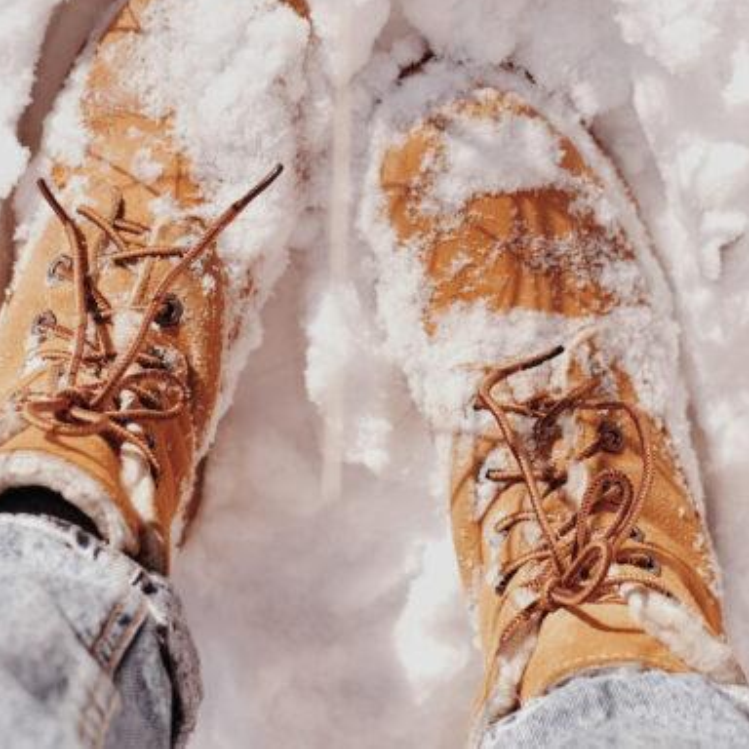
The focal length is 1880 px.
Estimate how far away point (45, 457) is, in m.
0.67
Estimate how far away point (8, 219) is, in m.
0.76
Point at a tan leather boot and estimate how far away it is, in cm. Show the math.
Pixel: (545, 385)
Opposite edges: (445, 63), (615, 666)
Size in the image = √((615 - 445)² + (666 - 63)²) = 627 px
Real size ≈ 25.0 cm
Distance = focal length × real size / size in the image = 1880 × 25.0 / 627 = 75.0 cm
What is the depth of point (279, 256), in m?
0.76
